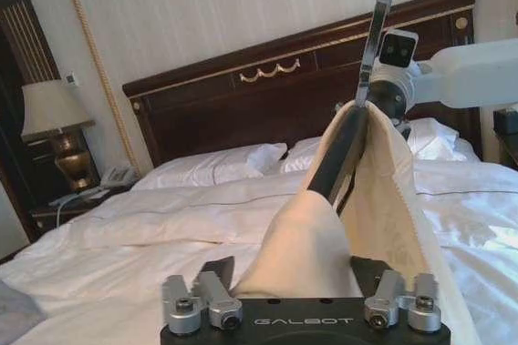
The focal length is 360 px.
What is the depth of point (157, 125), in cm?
230.1
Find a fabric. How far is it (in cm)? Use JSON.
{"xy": [226, 166], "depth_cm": 180.4}
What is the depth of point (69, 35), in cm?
234.9
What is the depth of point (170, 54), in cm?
214.3
